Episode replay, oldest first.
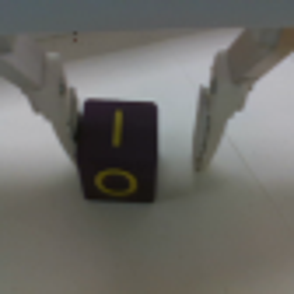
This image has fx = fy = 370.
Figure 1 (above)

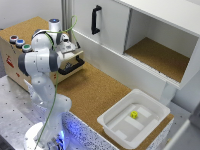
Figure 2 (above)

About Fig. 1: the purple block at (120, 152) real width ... 3.0 cm
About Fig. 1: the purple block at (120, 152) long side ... 4.4 cm
